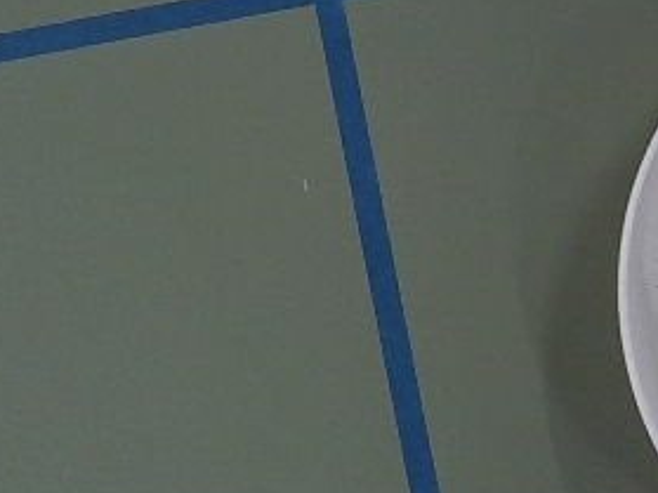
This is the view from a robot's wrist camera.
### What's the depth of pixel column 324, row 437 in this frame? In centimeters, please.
39.0 centimeters

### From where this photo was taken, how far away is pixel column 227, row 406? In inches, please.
15.4 inches

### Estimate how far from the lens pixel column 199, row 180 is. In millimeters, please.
387 millimeters

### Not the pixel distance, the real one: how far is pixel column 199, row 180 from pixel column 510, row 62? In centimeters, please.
11.8 centimeters

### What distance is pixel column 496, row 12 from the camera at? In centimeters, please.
38.4 centimeters

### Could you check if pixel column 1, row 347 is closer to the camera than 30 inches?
Yes

